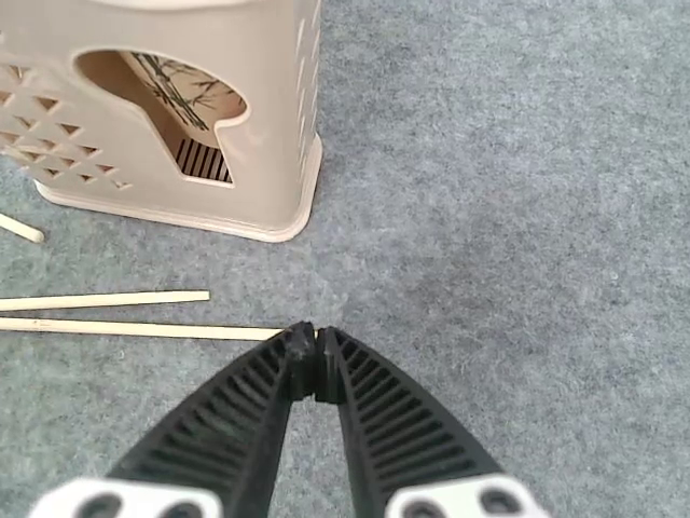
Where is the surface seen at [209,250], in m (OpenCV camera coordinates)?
(-0.075, -0.005, 0.251)

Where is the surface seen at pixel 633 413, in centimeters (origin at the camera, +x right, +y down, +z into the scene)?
(13.7, 7.6, 24.1)

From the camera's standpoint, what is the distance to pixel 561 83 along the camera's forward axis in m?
0.300

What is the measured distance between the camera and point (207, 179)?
203 mm

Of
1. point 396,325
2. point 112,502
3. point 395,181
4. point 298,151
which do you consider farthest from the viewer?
point 395,181

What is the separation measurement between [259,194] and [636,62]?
26.1cm

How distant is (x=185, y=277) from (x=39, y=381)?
80 mm

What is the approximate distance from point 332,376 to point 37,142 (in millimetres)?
159

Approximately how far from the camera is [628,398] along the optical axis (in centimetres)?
24.3

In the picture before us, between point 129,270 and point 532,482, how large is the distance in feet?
0.721

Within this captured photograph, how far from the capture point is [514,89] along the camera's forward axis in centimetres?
29.6

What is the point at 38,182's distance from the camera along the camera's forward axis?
0.814ft

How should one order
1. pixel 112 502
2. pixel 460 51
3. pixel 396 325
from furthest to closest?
pixel 460 51 > pixel 396 325 > pixel 112 502

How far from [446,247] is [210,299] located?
12.6cm

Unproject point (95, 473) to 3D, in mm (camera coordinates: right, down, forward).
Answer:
(-115, 94, 215)

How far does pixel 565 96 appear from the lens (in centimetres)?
29.7

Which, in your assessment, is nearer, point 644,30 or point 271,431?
point 271,431

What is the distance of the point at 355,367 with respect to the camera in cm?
11.7

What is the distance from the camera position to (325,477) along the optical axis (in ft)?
0.727

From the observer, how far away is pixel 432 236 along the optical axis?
0.262 m

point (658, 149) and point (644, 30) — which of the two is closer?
point (658, 149)

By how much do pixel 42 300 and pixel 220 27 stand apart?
0.188 metres

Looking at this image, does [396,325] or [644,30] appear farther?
[644,30]
